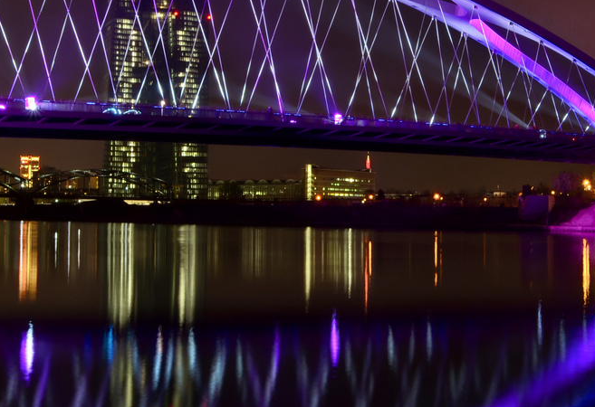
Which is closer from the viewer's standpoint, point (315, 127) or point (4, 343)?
point (4, 343)

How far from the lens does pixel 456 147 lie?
4211cm

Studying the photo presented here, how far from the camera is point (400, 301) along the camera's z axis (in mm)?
19707

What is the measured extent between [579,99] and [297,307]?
38441 millimetres

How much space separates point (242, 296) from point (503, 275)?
9.32 metres

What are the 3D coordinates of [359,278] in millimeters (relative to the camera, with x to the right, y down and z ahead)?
(1773, 2117, 26291)

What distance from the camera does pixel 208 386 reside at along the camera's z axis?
10.4 m

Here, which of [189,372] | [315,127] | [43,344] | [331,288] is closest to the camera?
[189,372]

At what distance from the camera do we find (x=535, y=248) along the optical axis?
142ft

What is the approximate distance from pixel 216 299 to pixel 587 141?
32134mm

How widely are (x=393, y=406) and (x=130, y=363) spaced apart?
4053mm

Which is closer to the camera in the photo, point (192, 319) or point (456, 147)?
point (192, 319)

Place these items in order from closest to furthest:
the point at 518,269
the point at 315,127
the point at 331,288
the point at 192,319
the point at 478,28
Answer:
the point at 192,319 < the point at 331,288 < the point at 518,269 < the point at 315,127 < the point at 478,28

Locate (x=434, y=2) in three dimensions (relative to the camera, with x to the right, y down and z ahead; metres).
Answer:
(7.31, -10.75, 48.58)

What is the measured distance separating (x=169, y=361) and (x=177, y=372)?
2.76 ft

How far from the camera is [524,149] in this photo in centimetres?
4558

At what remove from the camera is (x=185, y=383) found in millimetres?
10529

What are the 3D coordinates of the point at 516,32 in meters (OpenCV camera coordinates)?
(12.38, -9.69, 51.12)

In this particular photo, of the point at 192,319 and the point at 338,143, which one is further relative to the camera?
the point at 338,143

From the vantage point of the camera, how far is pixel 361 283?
24428mm

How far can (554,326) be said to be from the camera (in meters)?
15.4

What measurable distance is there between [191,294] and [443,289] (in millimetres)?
6037

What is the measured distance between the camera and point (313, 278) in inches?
1042
